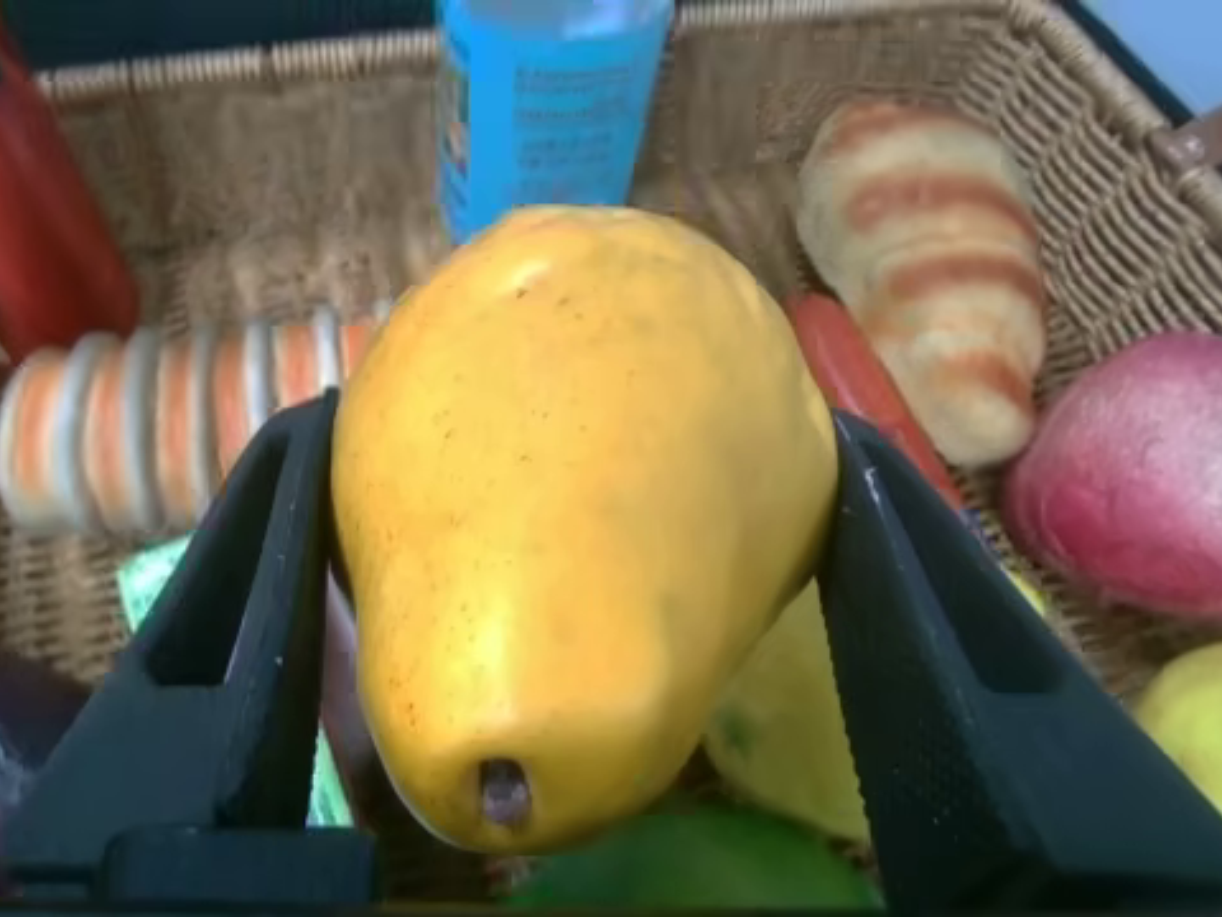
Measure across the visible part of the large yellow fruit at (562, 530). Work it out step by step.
Real size ≈ 5.9 cm
Endpoints: (349, 387), (747, 654)
Size in pixels = √((747 - 349)² + (654 - 387)²) = 479 px
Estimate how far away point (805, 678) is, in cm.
16.2
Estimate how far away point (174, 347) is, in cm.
22.1
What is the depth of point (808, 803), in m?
0.161
